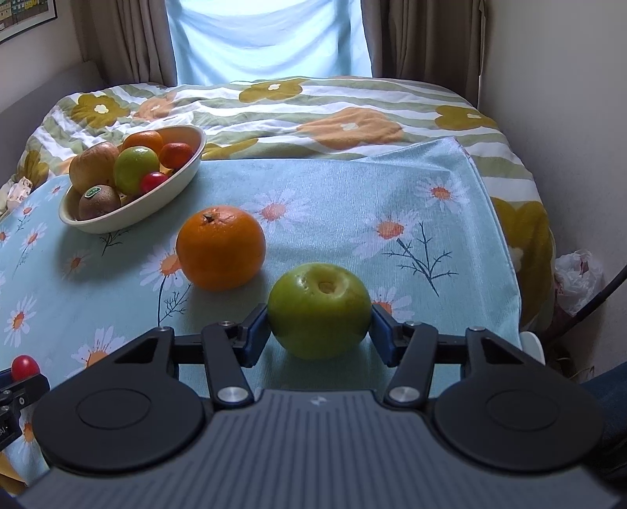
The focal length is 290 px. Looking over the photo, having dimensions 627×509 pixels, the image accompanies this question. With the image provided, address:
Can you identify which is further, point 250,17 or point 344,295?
point 250,17

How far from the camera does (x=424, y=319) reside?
0.168 meters

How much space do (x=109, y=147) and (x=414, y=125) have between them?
2.476ft

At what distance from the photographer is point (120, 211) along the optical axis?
215mm

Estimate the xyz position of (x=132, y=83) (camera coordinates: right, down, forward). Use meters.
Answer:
(-1.102, -0.948, 1.294)

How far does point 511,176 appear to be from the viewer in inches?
20.15

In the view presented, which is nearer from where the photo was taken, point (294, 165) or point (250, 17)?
point (294, 165)

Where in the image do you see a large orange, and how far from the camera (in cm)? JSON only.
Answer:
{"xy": [221, 247], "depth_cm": 16.7}

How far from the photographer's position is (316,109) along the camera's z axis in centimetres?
87.2

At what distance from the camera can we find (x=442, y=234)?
217mm

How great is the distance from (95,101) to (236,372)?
158.4cm

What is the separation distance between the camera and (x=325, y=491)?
32 mm

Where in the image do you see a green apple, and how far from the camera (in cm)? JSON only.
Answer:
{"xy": [319, 310], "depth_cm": 11.9}

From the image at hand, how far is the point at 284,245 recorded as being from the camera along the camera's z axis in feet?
0.724

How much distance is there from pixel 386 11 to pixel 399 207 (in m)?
1.313

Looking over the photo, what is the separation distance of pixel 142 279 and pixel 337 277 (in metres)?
0.170

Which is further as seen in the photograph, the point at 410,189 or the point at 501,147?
the point at 501,147

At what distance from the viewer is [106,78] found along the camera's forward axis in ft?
4.084

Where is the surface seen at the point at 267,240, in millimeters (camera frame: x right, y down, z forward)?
(-39, -1, 227)
